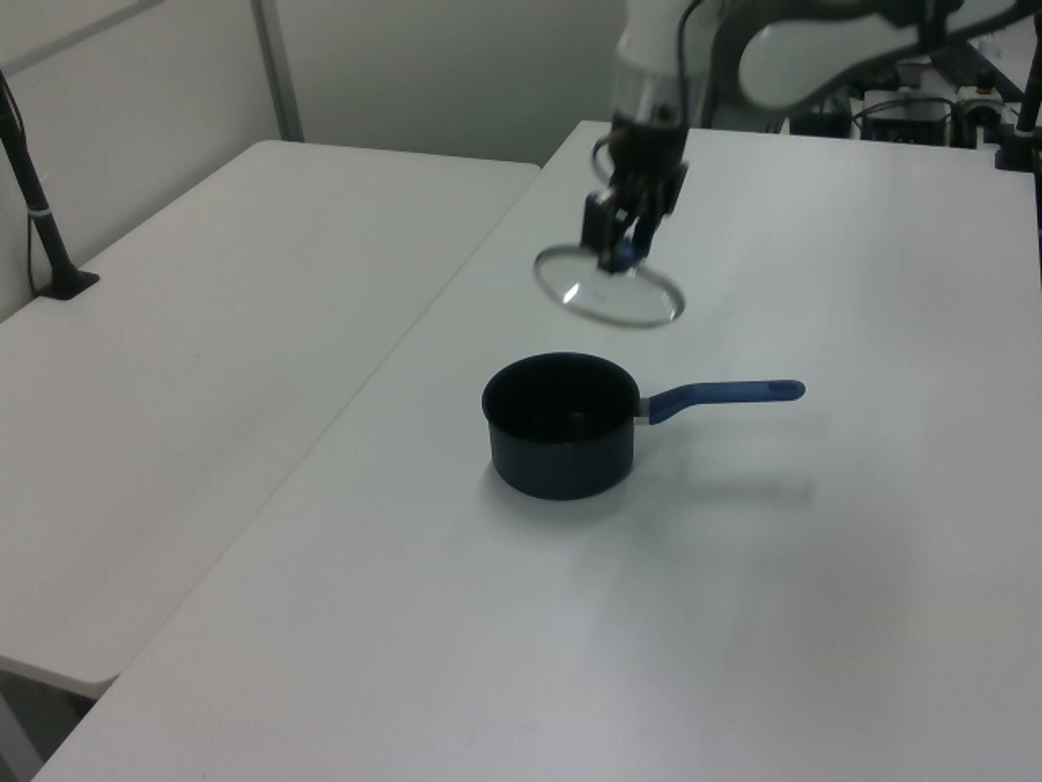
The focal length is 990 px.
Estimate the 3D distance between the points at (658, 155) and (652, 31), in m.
0.12
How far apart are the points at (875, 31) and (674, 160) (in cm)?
23.5
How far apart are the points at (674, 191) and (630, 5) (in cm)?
22.5
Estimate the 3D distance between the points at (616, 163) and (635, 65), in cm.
10.2
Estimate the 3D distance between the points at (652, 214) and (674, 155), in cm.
9.9
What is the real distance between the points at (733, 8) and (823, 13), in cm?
7.5
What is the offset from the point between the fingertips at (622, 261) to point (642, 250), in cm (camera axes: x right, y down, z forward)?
2.2, -1.4, 1.1
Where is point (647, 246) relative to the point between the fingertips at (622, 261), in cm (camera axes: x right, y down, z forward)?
2.7, -1.6, 0.5
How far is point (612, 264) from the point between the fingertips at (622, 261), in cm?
3.7
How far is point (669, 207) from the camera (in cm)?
105.1
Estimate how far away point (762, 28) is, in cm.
76.4
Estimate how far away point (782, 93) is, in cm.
78.4
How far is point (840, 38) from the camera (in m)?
0.76
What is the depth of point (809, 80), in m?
0.78
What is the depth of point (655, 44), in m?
0.87
